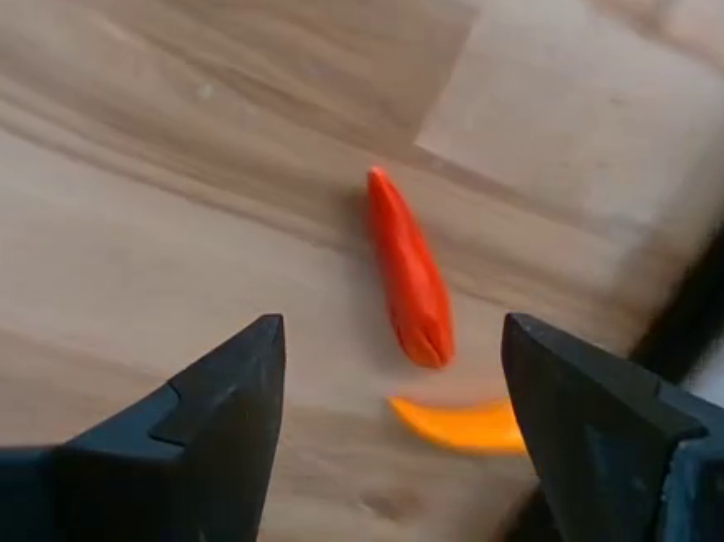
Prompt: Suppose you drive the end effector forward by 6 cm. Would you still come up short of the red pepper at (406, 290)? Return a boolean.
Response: false

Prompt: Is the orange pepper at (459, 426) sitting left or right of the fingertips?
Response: right

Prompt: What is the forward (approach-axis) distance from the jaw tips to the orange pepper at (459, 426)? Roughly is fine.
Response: 4 cm

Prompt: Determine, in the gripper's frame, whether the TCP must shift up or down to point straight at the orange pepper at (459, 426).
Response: down

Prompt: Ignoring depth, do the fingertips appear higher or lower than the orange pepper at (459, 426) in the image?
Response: higher

